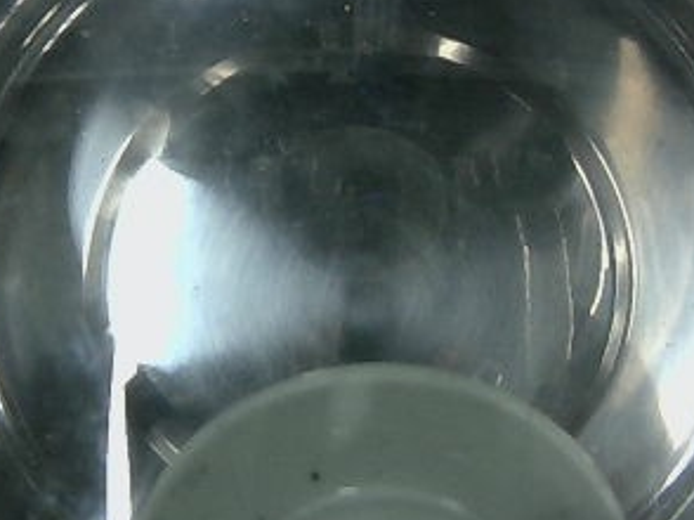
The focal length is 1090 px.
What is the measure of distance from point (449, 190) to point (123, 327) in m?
0.088

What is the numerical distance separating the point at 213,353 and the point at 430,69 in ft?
0.295

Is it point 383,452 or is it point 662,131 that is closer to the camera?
point 383,452

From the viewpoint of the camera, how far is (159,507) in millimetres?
147

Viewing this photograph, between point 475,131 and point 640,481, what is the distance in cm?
9.2

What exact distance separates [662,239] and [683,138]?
0.085 ft

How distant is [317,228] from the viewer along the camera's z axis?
276mm

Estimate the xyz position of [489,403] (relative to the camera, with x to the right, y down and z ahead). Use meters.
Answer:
(0.019, 0.019, 0.145)

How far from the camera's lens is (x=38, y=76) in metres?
0.226

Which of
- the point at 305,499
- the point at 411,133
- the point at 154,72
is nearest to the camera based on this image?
the point at 305,499

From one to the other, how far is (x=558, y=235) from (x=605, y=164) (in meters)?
0.021

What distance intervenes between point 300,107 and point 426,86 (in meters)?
0.030

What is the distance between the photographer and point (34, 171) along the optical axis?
233 mm

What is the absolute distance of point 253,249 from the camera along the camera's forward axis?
27.5 cm

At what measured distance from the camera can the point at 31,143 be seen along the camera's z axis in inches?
9.13

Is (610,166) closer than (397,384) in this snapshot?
No

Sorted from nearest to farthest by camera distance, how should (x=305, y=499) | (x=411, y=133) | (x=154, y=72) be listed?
(x=305, y=499)
(x=154, y=72)
(x=411, y=133)

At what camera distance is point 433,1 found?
0.802 feet

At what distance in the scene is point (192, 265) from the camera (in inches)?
10.67

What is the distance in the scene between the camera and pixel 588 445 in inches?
10.75

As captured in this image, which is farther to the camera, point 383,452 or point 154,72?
point 154,72

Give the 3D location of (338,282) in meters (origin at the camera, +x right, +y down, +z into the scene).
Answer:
(-0.002, 0.006, 0.279)

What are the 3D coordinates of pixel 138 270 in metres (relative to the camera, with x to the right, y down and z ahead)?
(-0.051, 0.003, 0.267)
